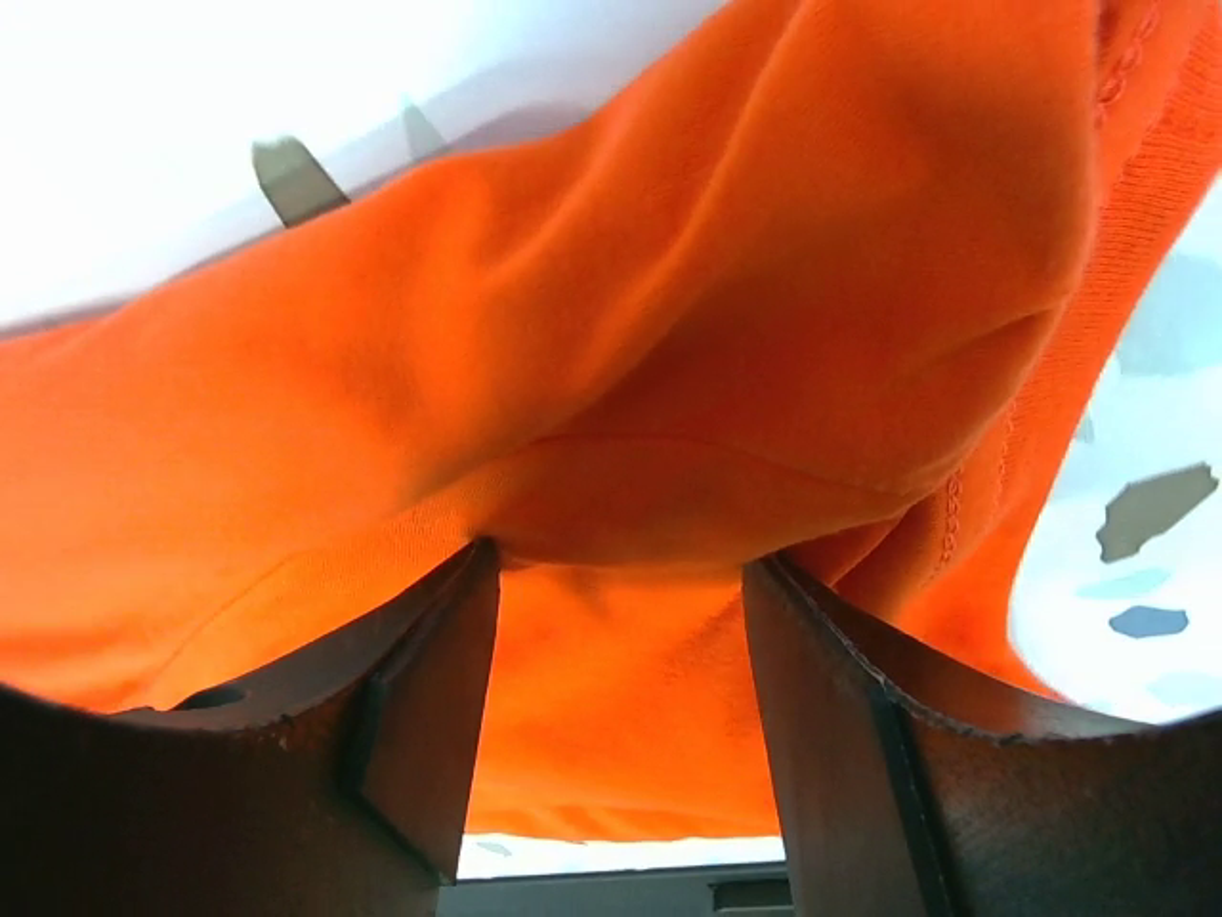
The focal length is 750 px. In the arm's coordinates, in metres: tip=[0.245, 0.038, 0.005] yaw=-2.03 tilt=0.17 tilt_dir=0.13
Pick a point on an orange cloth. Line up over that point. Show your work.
Orange cloth: pixel (804, 300)
Where the gripper would land: (619, 560)
Gap right in the image ~ 0.027 m
Gap up in the image ~ 0.061 m
Image right, in the arm's axes = (cos(yaw), sin(yaw)) = (cos(-2.03), sin(-2.03)) = (-0.443, -0.896)
Image up, in the arm's axes = (-sin(yaw), cos(yaw)) = (0.896, -0.443)
Move = gap right * image right + gap up * image up = 0.027 * (-0.443, -0.896) + 0.061 * (0.896, -0.443) = (0.043, -0.051) m
Target = tip + move = (0.245, 0.038) + (0.043, -0.051) = (0.288, -0.013) m
Distance to move = sqrt(0.043**2 + (-0.051)**2) = 0.067 m
Already lined up (within 0.02 m)? 0.067 >= 0.02, so no
